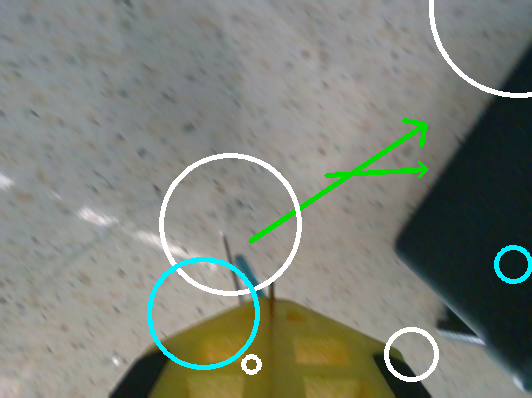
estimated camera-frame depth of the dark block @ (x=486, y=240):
12.4 cm
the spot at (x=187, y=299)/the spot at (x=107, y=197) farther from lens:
the spot at (x=187, y=299)
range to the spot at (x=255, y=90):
11.6 cm
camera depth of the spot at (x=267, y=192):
13.5 cm
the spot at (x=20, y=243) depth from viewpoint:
11.9 cm
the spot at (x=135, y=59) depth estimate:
10.3 cm
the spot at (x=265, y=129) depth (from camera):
12.4 cm
